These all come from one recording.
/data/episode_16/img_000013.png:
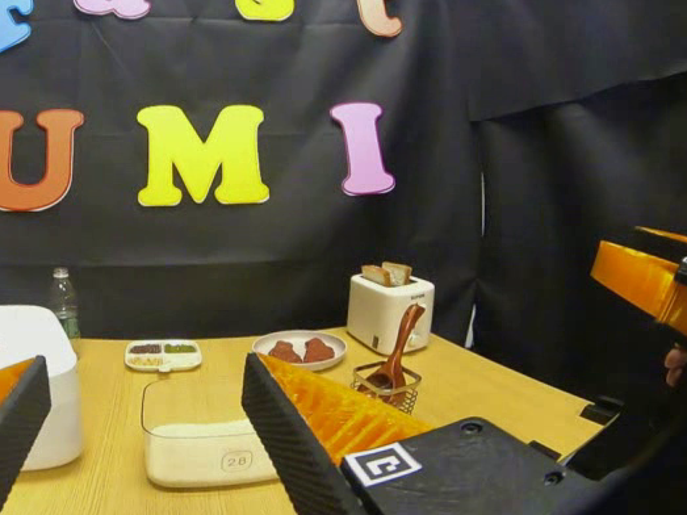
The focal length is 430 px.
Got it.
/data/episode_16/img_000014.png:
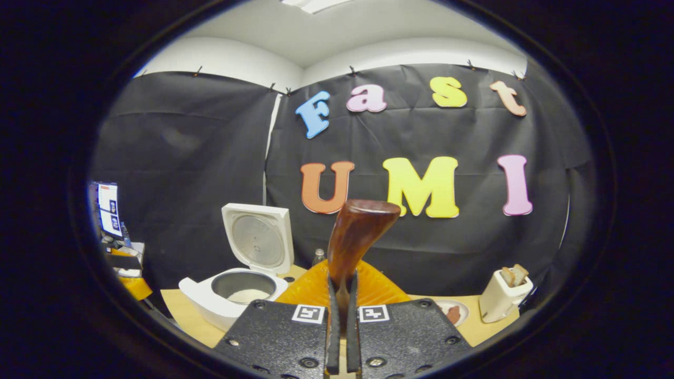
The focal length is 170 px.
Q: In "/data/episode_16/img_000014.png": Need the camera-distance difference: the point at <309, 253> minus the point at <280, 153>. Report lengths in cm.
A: -21.4 centimeters
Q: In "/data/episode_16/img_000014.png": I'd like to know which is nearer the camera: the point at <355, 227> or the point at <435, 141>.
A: the point at <355, 227>
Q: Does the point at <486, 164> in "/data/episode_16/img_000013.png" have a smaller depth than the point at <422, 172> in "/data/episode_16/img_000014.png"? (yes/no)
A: no
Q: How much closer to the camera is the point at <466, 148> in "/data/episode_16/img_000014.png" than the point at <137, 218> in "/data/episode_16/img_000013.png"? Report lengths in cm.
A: 34.3 centimeters
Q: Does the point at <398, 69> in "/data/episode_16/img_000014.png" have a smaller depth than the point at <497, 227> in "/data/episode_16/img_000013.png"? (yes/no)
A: yes
